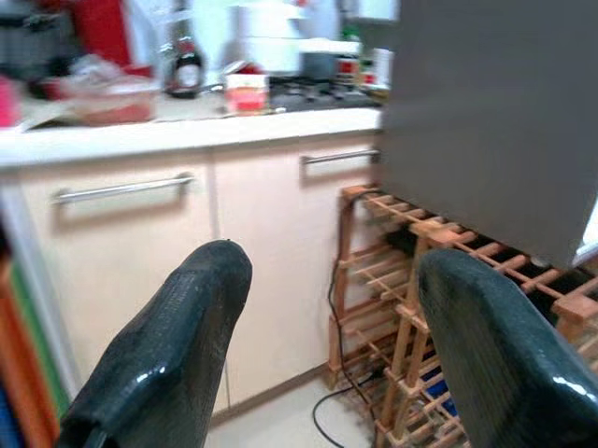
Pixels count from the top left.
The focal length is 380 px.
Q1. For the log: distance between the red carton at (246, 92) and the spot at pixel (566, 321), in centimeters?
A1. 56.8 cm

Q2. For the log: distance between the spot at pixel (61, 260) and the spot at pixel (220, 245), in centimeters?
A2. 56.4 cm

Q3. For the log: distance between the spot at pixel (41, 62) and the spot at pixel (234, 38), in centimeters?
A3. 43.0 cm

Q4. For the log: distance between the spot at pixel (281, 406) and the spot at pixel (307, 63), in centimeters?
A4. 88.0 cm

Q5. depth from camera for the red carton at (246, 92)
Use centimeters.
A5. 62.6 cm

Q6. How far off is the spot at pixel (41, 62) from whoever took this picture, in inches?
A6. 33.2 in

